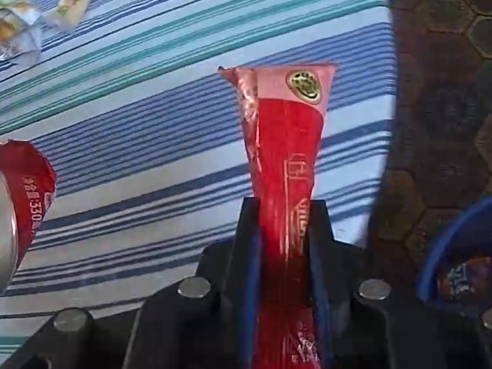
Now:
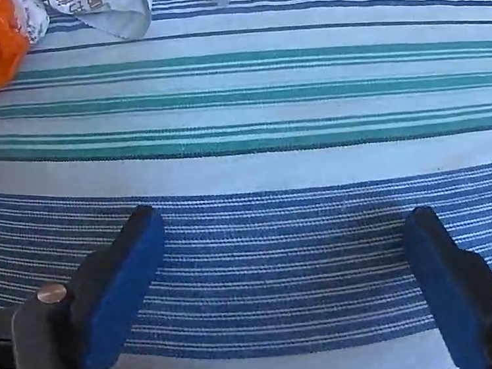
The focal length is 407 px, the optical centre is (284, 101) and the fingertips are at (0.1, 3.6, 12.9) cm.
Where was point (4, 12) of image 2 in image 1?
out of view
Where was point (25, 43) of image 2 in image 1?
out of view
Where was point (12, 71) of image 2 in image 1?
out of view
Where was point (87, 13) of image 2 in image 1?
[12, 57]
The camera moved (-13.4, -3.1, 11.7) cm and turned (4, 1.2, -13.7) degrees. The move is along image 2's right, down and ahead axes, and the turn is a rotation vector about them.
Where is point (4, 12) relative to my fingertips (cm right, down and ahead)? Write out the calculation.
Match in image 1: out of view, so can't triangulate
Depth: about 14.2 cm
Right of the camera: about -12.1 cm
Down from the camera: about -3.9 cm
From the fingertips = (right, down, depth) - fingertips = (-12.1, -3.9, 14.2) - (0.1, 3.6, 12.9) = (-12.2, -7.5, 1.3) cm
If I closed now, would that point be between the fingertips? no
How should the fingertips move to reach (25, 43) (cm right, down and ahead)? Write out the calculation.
Match in image 1: out of view, so can't triangulate
Depth: about 15.6 cm
Right of the camera: about -11.8 cm
Down from the camera: about -2.7 cm
From the fingertips = (right, down, depth) - fingertips = (-11.8, -2.7, 15.6) - (0.1, 3.6, 12.9) = (-11.9, -6.3, 2.7) cm
If I closed now, would that point be between the fingertips? no
